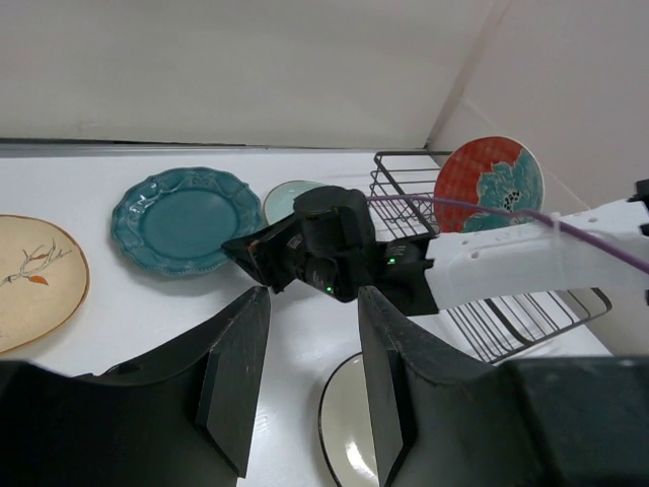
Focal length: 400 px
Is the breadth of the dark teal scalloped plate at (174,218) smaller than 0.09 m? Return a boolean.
false

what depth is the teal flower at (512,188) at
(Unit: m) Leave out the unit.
0.669

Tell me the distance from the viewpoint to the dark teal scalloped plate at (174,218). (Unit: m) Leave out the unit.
0.584

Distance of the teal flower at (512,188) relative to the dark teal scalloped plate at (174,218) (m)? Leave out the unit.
0.549

